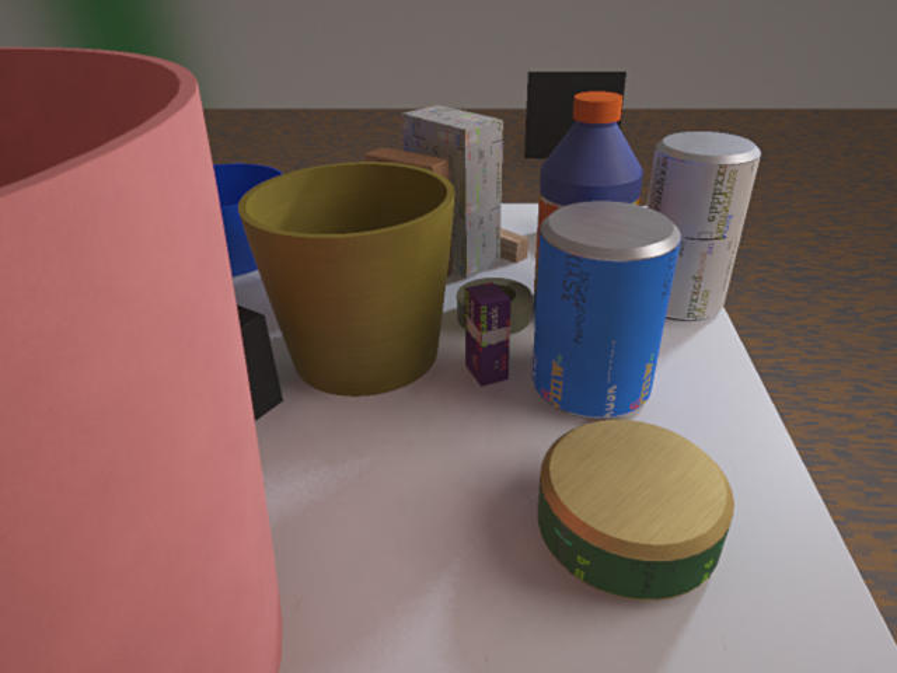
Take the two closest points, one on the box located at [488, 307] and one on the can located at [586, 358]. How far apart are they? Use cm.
1.5 centimetres
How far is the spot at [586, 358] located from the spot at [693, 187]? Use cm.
14.9 centimetres
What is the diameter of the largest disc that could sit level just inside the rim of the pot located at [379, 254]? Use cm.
11.9 centimetres
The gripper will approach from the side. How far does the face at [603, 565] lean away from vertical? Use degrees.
0 deg
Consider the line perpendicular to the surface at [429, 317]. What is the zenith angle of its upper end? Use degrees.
82 deg
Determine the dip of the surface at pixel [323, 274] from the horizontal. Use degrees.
84 deg
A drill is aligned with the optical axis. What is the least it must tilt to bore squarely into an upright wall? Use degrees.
33 deg
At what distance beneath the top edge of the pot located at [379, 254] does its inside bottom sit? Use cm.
10.9 centimetres
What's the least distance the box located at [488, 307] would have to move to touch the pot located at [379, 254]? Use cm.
1.4 centimetres
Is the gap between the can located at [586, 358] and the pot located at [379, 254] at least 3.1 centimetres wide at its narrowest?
yes
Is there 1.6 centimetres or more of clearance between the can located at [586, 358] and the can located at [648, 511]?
yes
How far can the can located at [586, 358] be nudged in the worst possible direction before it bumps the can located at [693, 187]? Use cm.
6.5 centimetres
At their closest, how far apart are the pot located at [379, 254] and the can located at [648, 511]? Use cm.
11.4 centimetres
